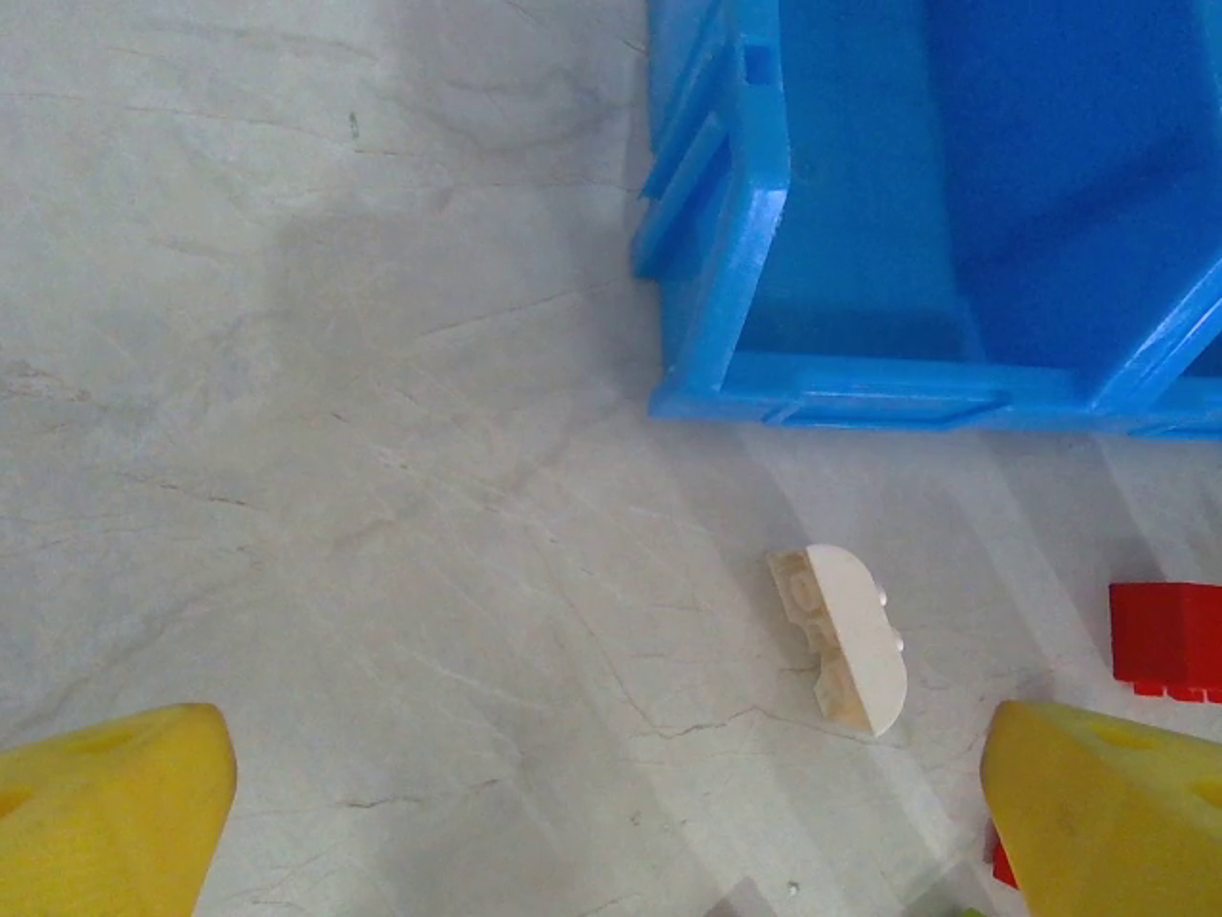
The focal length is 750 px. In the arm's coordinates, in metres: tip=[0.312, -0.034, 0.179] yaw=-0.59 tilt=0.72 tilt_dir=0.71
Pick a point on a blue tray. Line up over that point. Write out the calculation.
Blue tray: at (936, 214)
Where the gripper would land: (492, 678)
Offset right in the image ≈ 0.180 m
Offset up in the image ≈ 0.183 m
Image right, in the arm's axes = (cos(yaw), sin(yaw)) = (cos(-0.59), sin(-0.59)) = (0.831, -0.556)
Image up, in the arm's axes = (-sin(yaw), cos(yaw)) = (0.556, 0.831)
Move = offset right × image right + offset up × image up = 0.180 × (0.831, -0.556) + 0.183 × (0.556, 0.831) = (0.251, 0.052) m
Target = tip + move = (0.312, -0.034) + (0.251, 0.052) = (0.563, 0.018) m
Distance to move = √(0.251² + 0.052²) = 0.256 m
Lined up before the move (within 0.02 m)? 0.256 ≥ 0.02, so no
